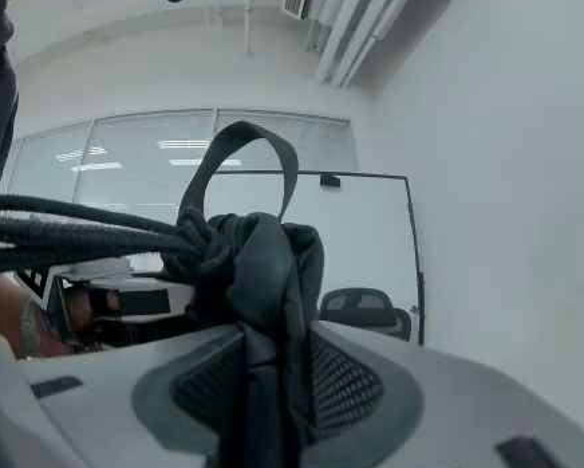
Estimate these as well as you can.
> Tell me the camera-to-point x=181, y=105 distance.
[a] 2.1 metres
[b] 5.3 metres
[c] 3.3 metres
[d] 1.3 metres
[d]
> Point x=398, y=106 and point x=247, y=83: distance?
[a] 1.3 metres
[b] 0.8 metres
[a]
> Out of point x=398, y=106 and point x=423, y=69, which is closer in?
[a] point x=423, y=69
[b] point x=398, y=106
[a]
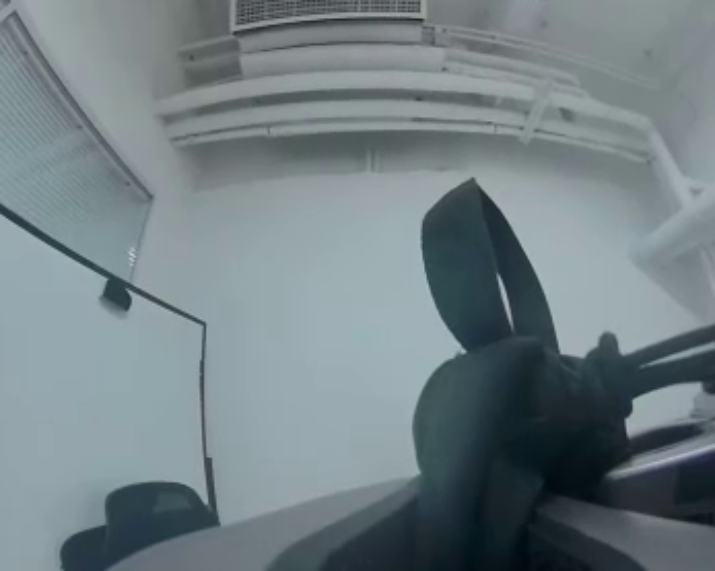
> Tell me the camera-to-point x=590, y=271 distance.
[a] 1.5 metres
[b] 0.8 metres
[a]
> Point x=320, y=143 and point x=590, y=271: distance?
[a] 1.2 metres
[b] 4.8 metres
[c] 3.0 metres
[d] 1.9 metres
[d]
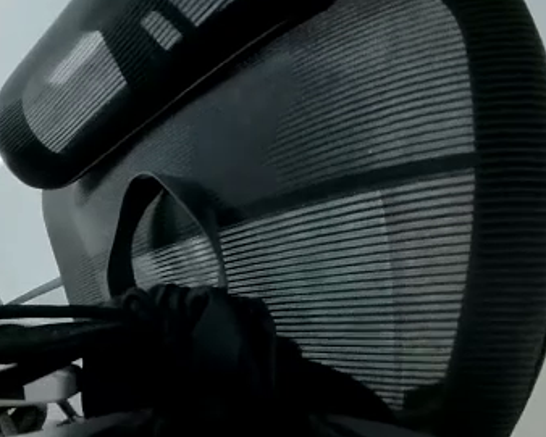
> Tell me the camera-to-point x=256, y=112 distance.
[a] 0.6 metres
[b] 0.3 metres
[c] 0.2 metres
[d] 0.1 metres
[c]
